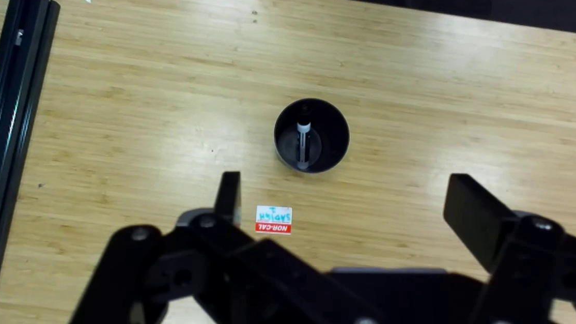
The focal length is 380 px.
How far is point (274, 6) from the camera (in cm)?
58.5
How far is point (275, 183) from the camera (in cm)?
55.4
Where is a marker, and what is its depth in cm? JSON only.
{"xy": [302, 146], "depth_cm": 50.2}
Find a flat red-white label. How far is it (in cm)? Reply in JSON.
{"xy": [273, 220], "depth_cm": 54.7}
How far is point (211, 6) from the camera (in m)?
0.579
